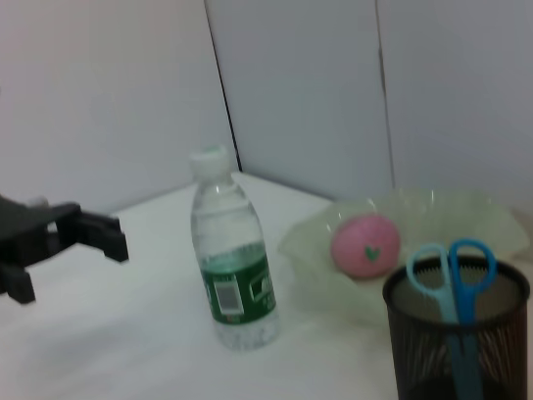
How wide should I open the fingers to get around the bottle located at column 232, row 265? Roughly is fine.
Side to side, the width of the bottle located at column 232, row 265 is about 0.06 meters.
